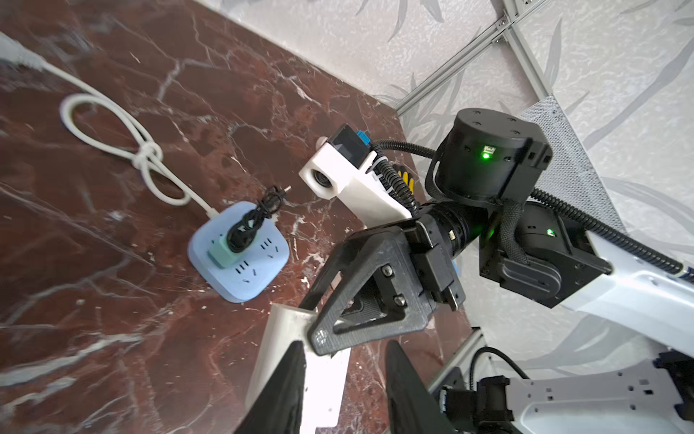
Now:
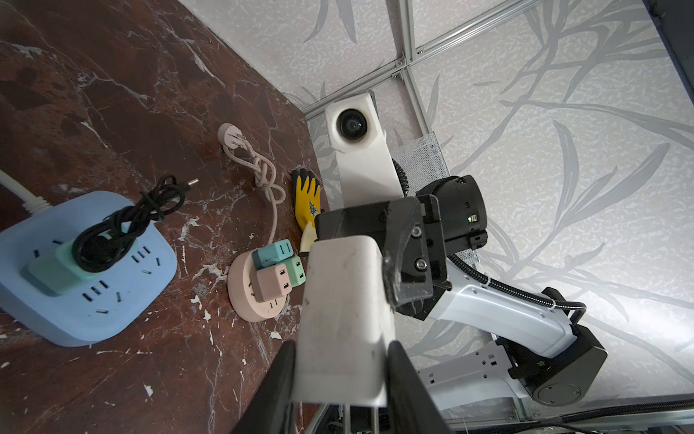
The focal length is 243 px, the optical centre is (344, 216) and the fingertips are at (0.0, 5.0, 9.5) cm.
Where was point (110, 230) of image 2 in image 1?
[243, 226]
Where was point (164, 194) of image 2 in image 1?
[270, 199]
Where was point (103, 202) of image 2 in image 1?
[243, 208]
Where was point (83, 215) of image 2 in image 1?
[233, 217]
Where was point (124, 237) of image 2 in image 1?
[250, 230]
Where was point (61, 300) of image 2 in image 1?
[225, 271]
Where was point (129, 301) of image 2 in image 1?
[260, 275]
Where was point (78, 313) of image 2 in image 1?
[234, 280]
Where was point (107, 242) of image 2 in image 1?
[242, 234]
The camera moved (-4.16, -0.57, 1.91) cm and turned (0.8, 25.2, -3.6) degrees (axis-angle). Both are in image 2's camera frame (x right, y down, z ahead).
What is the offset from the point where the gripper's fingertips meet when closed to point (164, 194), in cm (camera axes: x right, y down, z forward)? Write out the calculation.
Same point in image 1: (270, 199)
Lens distortion: small
With the camera's turn undone = (270, 199) rotated by (-0.8, -25.2, 3.6) degrees = (126, 188)
Parallax in x = 126 − 164 = -38 px
Pixels from centre = 126 − 344 = -218 px
Depth = (focal length × move right − pixels from centre × move ahead) ÷ parallax = (243 × (-4.16) − (-218) × 1.91) ÷ (-38) = (-1010.88 − (-416.38)) ÷ (-38) = -594.5 ÷ (-38) = 15.6 cm
Right of the camera = (x − centre x) × depth ÷ focal length = (164 − 344) × 15.6 ÷ 243 = -11.6 cm
Down from the camera = (y − centre y) × depth ÷ focal length = (194 − 216) × 15.6 ÷ 243 = -1.4 cm
From the fingertips = (right, down, depth) − fingertips = (-11.6, -1.4, 15.6) − (0.0, 5.0, 9.5) = (-11.6, -6.4, 6.1) cm
Would the fingertips close on that exact spot? no
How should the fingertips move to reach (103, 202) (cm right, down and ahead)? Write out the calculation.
Same point in image 1: (243, 208)
Lens distortion: small, but non-square pixels can throw off triangulation
Estimated depth ≈ 21.0 cm
Right of the camera = (x − centre x) × depth ÷ focal length = (103 − 344) × 21.0 ÷ 243 = -20.8 cm
Down from the camera = (y − centre y) × depth ÷ focal length = (202 − 216) × 21.0 ÷ 243 = -1.2 cm
From the fingertips = (right, down, depth) − fingertips = (-20.8, -1.2, 21.0) − (0.0, 5.0, 9.5) = (-20.8, -6.2, 11.5) cm
Would the fingertips close on that exact spot? no
